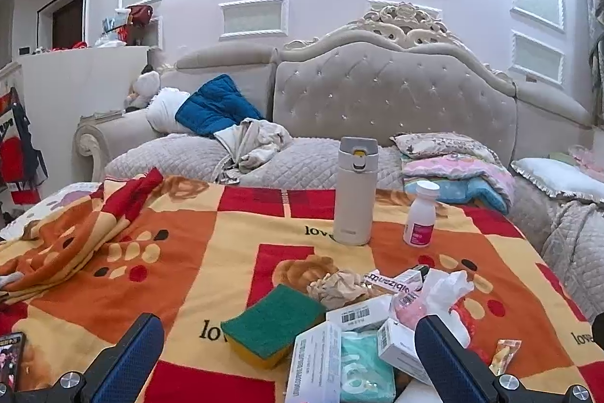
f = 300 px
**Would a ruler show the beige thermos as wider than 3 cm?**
yes

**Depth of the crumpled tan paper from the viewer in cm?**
31

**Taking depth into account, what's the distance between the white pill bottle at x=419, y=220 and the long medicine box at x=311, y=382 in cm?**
33

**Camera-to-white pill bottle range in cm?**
46

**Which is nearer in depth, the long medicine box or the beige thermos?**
long medicine box

